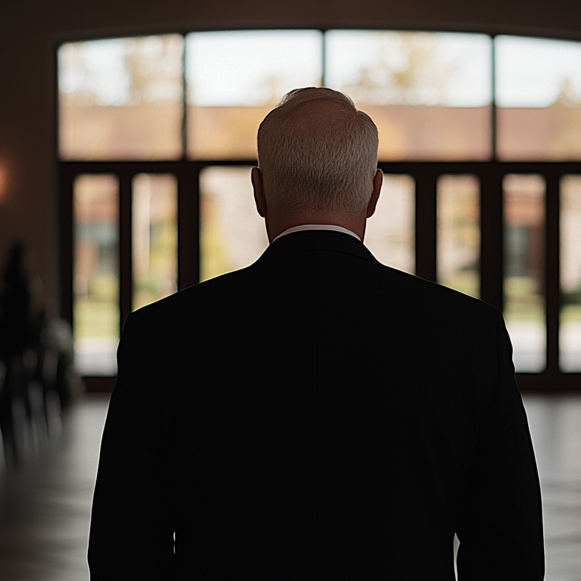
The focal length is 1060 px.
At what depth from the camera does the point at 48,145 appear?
518 inches

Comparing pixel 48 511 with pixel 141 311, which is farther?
pixel 48 511

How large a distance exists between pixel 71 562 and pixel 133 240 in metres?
8.31

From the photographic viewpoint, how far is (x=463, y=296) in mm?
1440

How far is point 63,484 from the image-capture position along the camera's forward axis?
7434 millimetres

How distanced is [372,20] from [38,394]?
650 centimetres

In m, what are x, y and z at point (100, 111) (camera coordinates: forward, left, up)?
(13.49, 2.40, 2.26)

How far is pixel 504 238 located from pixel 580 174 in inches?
49.0

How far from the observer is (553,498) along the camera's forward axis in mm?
6877

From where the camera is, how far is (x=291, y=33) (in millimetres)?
13348

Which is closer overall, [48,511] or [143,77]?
[48,511]

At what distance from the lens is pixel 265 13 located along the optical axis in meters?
13.0

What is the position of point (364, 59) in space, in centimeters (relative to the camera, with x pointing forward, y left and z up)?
(1338, -93, 291)

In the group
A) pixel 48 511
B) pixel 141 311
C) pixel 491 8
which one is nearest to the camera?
pixel 141 311

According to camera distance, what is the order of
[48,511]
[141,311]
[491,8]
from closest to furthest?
[141,311], [48,511], [491,8]

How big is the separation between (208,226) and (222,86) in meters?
1.76

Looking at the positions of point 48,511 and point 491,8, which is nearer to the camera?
point 48,511

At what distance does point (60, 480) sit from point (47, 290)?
601 cm

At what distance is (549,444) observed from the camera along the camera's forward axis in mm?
9029

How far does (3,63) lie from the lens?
43.2 feet

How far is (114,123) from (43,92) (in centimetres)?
94

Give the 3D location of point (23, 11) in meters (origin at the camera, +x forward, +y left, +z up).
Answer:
(13.23, 3.29, 3.45)

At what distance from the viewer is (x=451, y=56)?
13.4m
